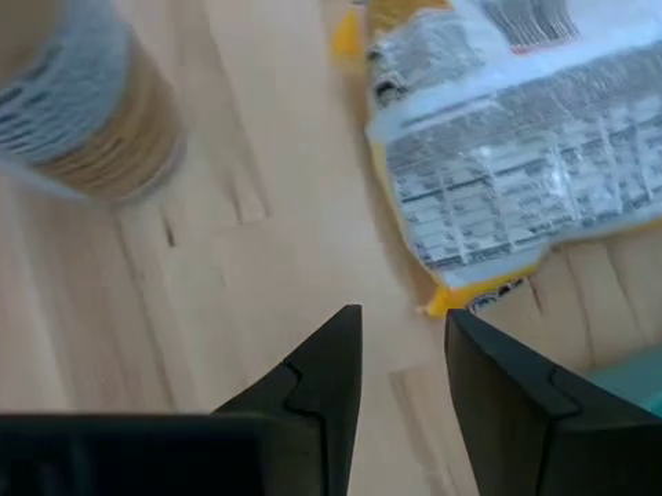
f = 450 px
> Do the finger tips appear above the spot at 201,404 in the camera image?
Yes.
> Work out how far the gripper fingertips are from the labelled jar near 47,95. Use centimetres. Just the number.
9.5
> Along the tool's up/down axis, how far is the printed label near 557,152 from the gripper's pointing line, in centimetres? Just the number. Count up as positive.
+3.6
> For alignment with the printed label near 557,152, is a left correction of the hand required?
No.
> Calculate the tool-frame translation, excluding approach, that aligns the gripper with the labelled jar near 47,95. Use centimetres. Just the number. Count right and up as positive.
[-7.9, +5.3]
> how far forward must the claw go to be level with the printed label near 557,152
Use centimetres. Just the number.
4.2
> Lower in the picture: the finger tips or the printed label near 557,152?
The finger tips.
